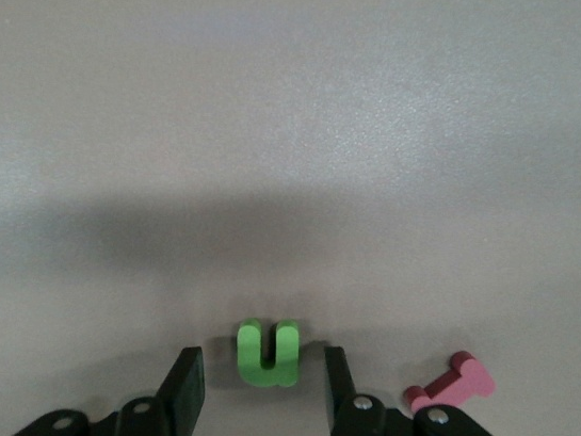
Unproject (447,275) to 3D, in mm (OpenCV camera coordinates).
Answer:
(61, 22, 160)

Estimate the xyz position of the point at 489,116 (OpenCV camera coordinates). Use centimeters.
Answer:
(7.5, -3.8, 15.5)

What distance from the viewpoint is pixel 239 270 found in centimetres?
15.9

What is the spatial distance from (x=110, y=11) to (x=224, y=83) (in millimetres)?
49

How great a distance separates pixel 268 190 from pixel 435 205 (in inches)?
2.53

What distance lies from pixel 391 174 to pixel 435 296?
0.167 ft

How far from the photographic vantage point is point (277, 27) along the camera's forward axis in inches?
5.93

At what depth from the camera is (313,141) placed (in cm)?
15.5

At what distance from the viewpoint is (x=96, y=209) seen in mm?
156

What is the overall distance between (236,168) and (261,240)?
2.9cm

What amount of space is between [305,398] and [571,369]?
0.353ft

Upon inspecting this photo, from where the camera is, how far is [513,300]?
6.35 inches

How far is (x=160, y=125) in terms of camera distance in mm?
154

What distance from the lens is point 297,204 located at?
157 mm

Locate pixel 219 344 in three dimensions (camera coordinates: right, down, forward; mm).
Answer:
(-28, 50, 162)

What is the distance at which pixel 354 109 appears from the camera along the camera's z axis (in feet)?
0.51

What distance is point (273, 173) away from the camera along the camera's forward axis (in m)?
0.16

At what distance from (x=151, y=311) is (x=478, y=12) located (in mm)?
167
